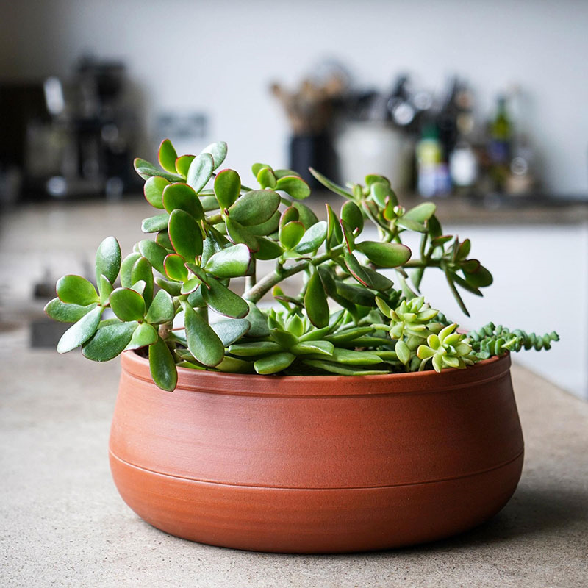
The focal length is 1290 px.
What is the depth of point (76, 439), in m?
1.241
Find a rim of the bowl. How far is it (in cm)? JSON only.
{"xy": [327, 383], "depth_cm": 86.8}
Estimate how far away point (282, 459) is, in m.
0.872
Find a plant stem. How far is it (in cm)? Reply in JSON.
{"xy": [287, 273], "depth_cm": 93.1}
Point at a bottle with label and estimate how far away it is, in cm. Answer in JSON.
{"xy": [500, 145], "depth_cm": 418.9}
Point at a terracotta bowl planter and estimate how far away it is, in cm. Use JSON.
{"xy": [316, 457], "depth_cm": 87.1}
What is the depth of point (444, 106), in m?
4.270
